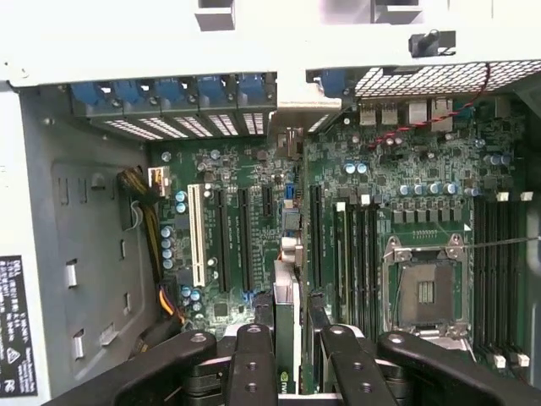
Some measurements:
* **the gpu seen at (x=287, y=317) distance from lens:** 0.133 m
* **viewer distance to the spot at pixel (x=204, y=123):** 0.214 m
* **measured depth of the spot at pixel (x=457, y=89):** 0.236 m
* **front-most of the spot at pixel (x=26, y=27), the spot at pixel (x=62, y=183):** the spot at pixel (x=62, y=183)
* **camera depth of the spot at pixel (x=211, y=70):** 0.134 m
* **3D dist the spot at pixel (x=62, y=183) to the gpu seen at (x=287, y=317):** 0.130 m
* **depth at the spot at pixel (x=51, y=371):** 0.152 m
